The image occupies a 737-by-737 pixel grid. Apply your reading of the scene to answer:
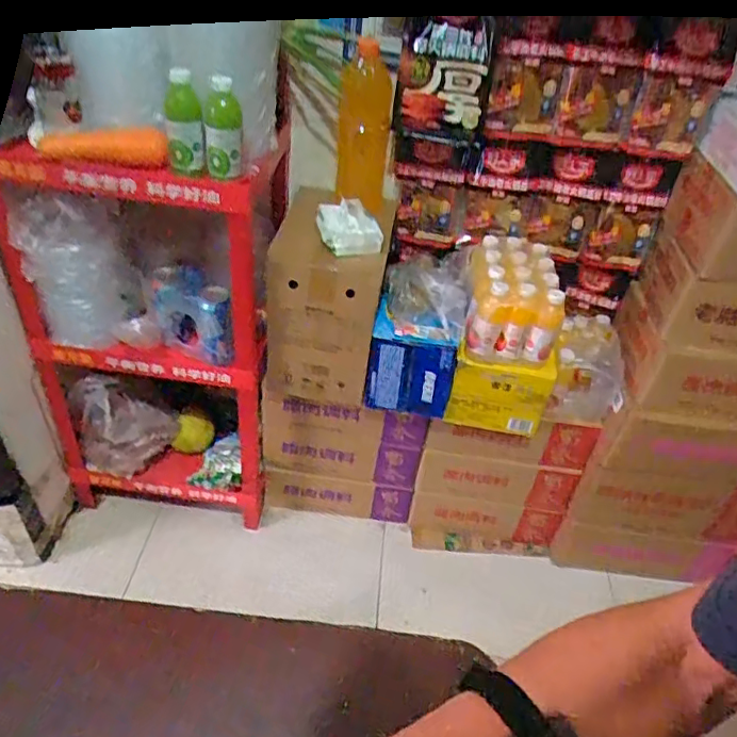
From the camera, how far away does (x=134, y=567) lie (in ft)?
4.500

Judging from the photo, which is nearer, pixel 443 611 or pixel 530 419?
pixel 530 419

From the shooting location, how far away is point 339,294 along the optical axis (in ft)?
3.648

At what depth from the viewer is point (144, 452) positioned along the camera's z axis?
142.7 centimetres

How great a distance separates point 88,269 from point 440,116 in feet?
2.177

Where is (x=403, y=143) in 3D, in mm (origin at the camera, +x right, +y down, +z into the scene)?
(64, -419, 1147)

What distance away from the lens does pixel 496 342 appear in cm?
113.4

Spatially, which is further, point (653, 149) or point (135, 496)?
point (135, 496)

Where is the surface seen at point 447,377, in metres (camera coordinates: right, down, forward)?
(0.154, 0.018, 1.193)

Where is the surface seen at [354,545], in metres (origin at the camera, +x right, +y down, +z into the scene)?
(-0.035, 0.433, 1.505)

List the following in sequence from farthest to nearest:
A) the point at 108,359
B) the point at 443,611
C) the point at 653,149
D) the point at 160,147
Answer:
the point at 443,611 → the point at 108,359 → the point at 653,149 → the point at 160,147

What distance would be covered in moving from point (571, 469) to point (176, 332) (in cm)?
88.2

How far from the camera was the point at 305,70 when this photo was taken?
1102 millimetres

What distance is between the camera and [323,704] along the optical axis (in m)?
0.589

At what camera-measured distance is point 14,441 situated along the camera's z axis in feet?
4.412

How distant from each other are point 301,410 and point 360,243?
1.399 ft

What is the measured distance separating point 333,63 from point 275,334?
0.499 m

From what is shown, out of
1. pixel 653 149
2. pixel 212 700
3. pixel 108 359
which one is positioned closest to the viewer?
pixel 212 700

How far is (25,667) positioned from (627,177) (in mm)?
1145

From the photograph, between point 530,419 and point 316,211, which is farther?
point 530,419

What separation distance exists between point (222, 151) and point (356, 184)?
327 mm

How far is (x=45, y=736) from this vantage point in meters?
0.548

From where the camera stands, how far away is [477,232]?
4.011ft
